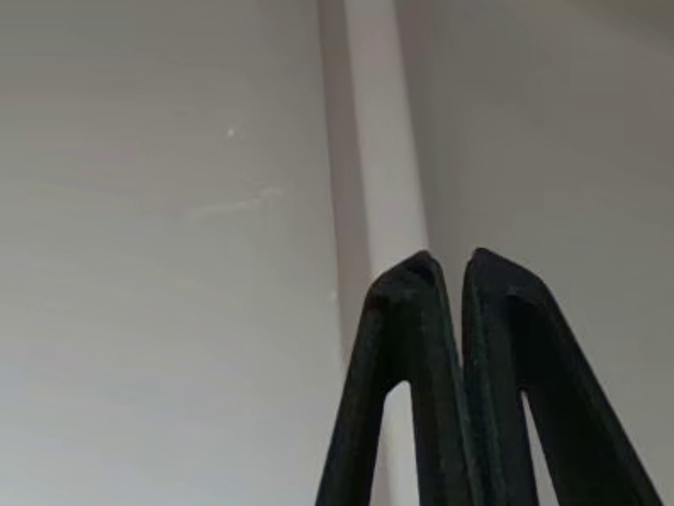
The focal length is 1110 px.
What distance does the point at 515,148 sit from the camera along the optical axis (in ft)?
1.406

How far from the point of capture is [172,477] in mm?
296

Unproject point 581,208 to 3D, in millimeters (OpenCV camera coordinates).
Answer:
(95, -17, 429)

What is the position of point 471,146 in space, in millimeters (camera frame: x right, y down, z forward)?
(50, -39, 409)

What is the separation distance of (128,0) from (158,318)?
0.500 feet

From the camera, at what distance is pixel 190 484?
0.968 ft

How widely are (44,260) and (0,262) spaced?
13mm

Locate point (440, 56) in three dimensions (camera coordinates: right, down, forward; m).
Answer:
(0.039, -0.073, 0.419)

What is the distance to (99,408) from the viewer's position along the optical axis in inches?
12.19

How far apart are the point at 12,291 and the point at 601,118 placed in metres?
0.255

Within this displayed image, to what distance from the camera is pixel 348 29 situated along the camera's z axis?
338mm

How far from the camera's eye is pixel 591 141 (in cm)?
45.1

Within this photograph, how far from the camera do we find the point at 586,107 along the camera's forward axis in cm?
46.2

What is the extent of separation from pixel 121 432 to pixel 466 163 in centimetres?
16.7

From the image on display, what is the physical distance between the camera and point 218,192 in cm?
36.6

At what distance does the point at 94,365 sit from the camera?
0.319 m
